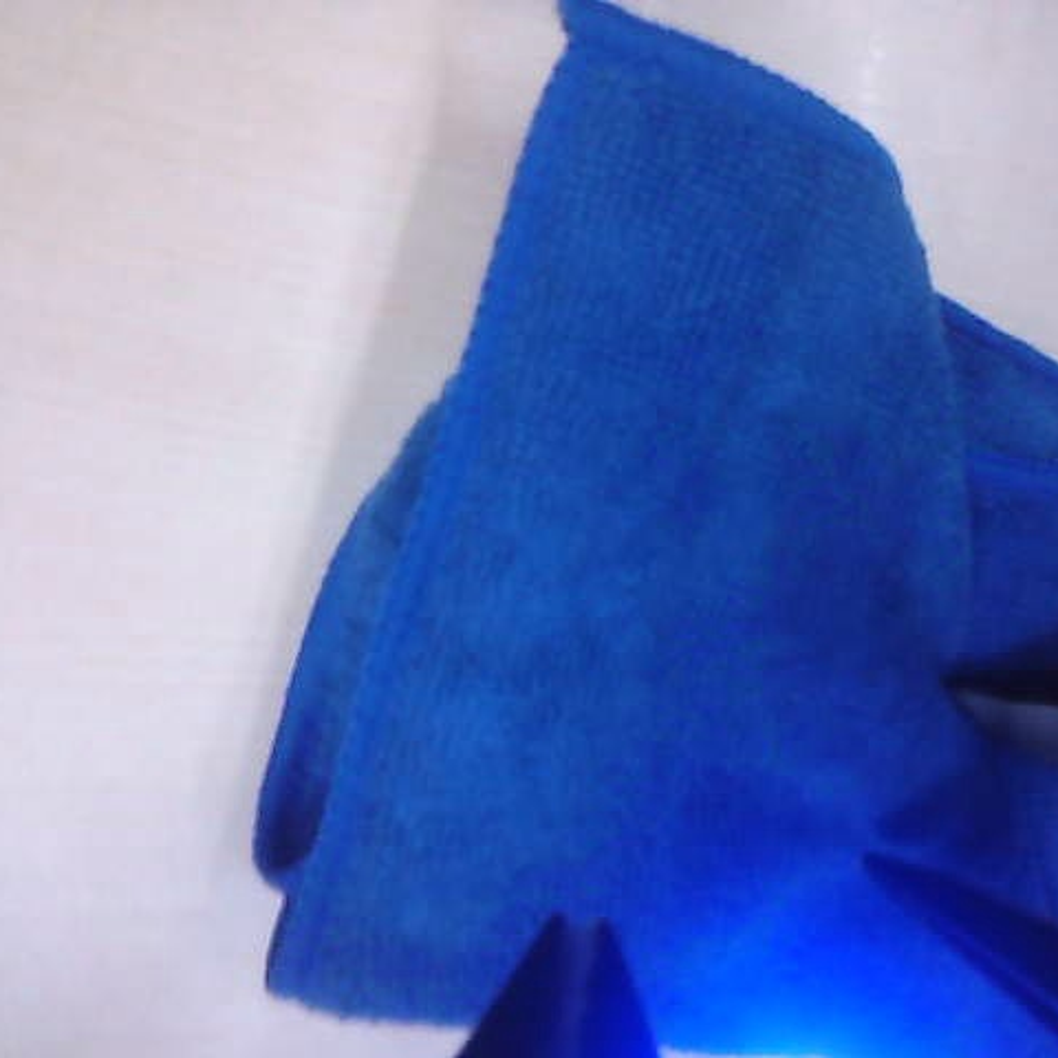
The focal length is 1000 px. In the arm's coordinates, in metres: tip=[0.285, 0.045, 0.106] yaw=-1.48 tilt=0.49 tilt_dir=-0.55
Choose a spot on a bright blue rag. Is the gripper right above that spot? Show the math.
Bright blue rag: pixel (732, 490)
Where the gripper would land: (487, 720)
Error right in the image: about 0.040 m
Error up in the image: about 0.036 m
Image right, in the arm's axes = (cos(yaw), sin(yaw)) = (cos(-1.48), sin(-1.48)) = (0.091, -0.996)
Image up, in the arm's axes = (-sin(yaw), cos(yaw)) = (0.996, 0.091)
Move = error right * image right + error up * image up = 0.040 * (0.091, -0.996) + 0.036 * (0.996, 0.091) = (0.039, -0.037) m
Goal = tip + move = (0.285, 0.045) + (0.039, -0.037) = (0.324, 0.008) m
Distance to move = sqrt(0.039^2 + (-0.037)^2) = 0.054 m
Lined up (within 0.02 m)? 0.054 >= 0.02, so no
